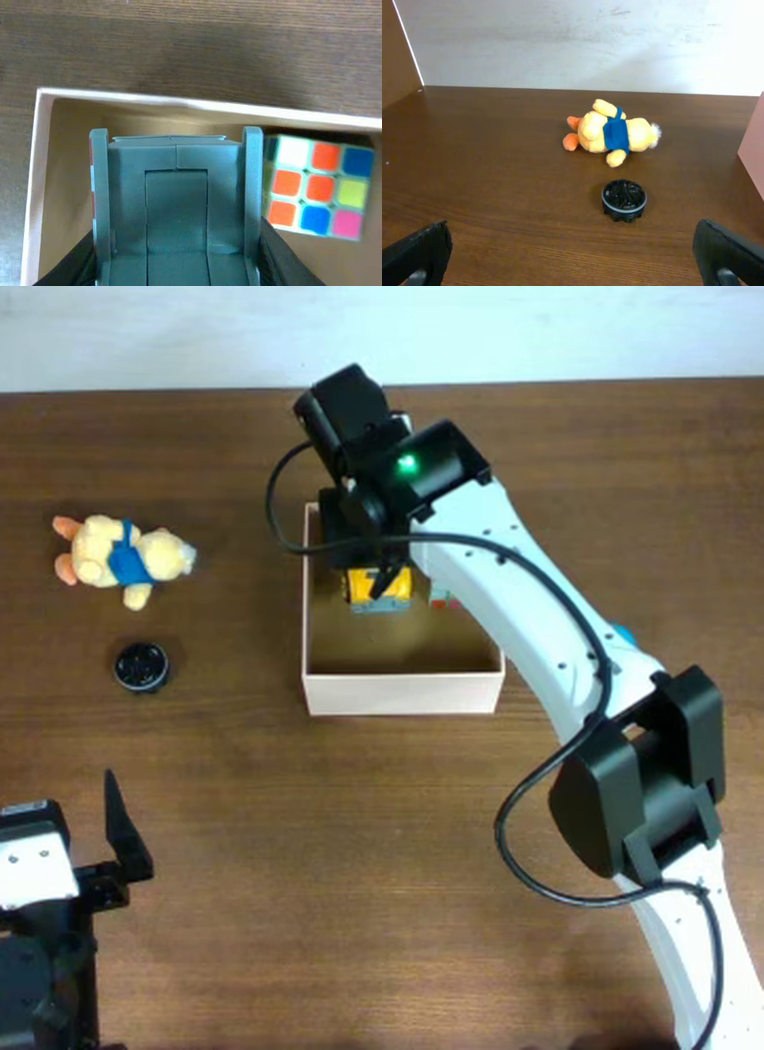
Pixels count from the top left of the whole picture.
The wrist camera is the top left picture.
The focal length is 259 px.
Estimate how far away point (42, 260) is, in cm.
13.0
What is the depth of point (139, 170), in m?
0.08
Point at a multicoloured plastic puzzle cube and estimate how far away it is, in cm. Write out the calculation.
Pixel: (318, 195)
Edges: (307, 233), (320, 141)
Size in pixels = √((320 - 307)² + (233 - 141)²) = 93 px
Real size ≈ 5.5 cm
Depth = focal length × real size / size in pixels = 259 × 5.5 / 93 = 15.3 cm
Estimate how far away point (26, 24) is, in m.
0.22
